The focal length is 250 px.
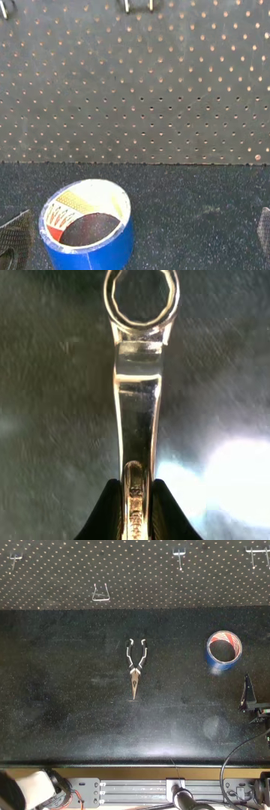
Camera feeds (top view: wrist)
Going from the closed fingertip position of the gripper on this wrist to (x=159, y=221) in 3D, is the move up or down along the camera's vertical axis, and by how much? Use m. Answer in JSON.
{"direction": "down", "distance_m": 0.069}

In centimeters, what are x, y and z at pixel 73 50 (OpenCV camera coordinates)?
(-7.9, -10.9, 32.2)

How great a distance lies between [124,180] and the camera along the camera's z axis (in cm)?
35.1

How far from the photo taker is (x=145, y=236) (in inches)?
10.56

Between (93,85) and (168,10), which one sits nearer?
(168,10)

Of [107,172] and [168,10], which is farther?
[107,172]

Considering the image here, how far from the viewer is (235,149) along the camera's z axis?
35.1 cm

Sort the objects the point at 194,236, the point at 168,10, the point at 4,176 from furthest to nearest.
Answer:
the point at 4,176
the point at 168,10
the point at 194,236

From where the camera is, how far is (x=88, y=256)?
0.668 ft

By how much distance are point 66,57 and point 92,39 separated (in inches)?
1.73

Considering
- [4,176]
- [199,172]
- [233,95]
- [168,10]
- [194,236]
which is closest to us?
[194,236]

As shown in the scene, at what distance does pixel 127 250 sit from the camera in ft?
0.781

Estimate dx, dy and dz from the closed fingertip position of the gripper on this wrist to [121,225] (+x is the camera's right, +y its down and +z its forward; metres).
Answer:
(-0.017, 0.052, 0.128)

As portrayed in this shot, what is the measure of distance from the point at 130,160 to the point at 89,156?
0.213 ft

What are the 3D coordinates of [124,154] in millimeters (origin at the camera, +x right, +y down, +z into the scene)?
(-16, 29, 377)

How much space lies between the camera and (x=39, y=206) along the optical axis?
0.319m

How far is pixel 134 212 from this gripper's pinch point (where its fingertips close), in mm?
210

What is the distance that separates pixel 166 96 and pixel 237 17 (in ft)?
0.410

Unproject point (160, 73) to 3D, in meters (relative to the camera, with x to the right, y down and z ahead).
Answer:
(0.033, -0.080, 0.319)

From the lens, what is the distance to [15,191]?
34.8cm

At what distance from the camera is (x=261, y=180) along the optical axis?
0.329 meters

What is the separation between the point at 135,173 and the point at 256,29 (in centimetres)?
24.4

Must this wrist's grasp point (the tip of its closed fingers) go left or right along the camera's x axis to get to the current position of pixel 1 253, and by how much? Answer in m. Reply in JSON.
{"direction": "left", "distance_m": 0.047}

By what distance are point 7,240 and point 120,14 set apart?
28.1 cm

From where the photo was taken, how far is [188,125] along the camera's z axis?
344 millimetres

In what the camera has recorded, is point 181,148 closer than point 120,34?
No

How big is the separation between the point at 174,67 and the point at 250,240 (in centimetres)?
21.9
